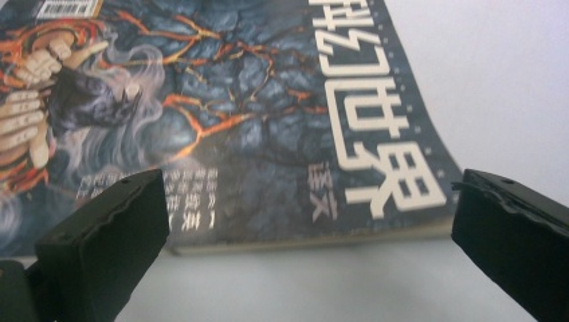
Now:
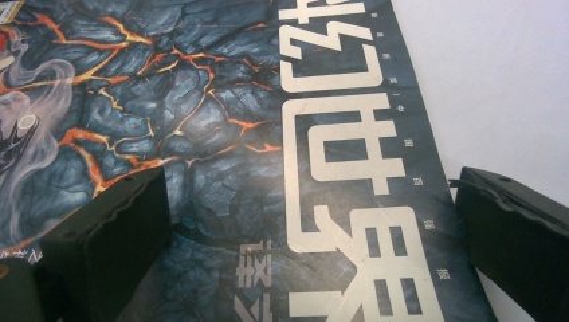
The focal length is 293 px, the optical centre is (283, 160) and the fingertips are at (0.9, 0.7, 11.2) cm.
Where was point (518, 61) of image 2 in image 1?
[474, 65]
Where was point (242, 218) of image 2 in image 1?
[306, 150]
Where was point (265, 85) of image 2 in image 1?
[310, 70]
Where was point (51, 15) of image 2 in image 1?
[131, 12]
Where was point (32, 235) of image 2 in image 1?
[156, 163]
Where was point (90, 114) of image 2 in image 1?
[182, 85]
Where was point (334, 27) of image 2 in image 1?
[354, 34]
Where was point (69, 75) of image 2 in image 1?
[158, 57]
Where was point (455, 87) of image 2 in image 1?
[435, 79]
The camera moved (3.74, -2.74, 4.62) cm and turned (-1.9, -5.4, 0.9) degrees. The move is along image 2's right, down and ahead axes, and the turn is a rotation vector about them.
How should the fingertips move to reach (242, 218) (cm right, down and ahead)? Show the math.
Match in image 1: (306, 150)
Lens distortion: small
Corrected for the turn = (306, 150) rotated by (1.9, 5.4, -0.9) degrees = (334, 139)
Parallax in x = 334 - 242 = 92 px
Pixels from centre = 334 - 283 = 51 px
Depth = (focal length × move right - pixels from centre × move ahead) / parallax = (293 × 3.74 - 51 × 4.62) / 92 = (1095.82 - 235.62) / 92 = 860.2 / 92 = 9.3 cm
Right of the camera = (x - centre x) × depth / focal length = (242 - 283) × 9.3 / 293 = -1.3 cm
Down from the camera = (y - centre y) × depth / focal length = (218 - 160) × 9.3 / 293 = 1.8 cm
Offset = (right, down, depth) - fingertips = (-1.3, 1.8, 9.3) - (0.9, 0.7, 11.2) = (-2.2, 1.1, -1.9) cm
Between the fingers? maybe
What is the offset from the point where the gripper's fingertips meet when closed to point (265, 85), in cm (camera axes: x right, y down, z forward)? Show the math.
Match in image 1: (310, 70)
Lens distortion: small
Corrected for the turn = (310, 70) rotated by (1.9, 5.4, -0.9) degrees = (337, 57)
Parallax in x = 337 - 265 = 72 px
Pixels from centre = 337 - 283 = 54 px
Depth = (focal length × move right - pixels from centre × move ahead) / parallax = (293 × 3.74 - 54 × 4.62) / 72 = (1095.82 - 249.48) / 72 = 846.34 / 72 = 11.8 cm
Right of the camera = (x - centre x) × depth / focal length = (265 - 283) × 11.8 / 293 = -0.7 cm
Down from the camera = (y - centre y) × depth / focal length = (85 - 160) × 11.8 / 293 = -3.0 cm
Offset = (right, down, depth) - fingertips = (-0.7, -3.0, 11.8) - (0.9, 0.7, 11.2) = (-1.6, -3.7, 0.6) cm
Between the fingers? no
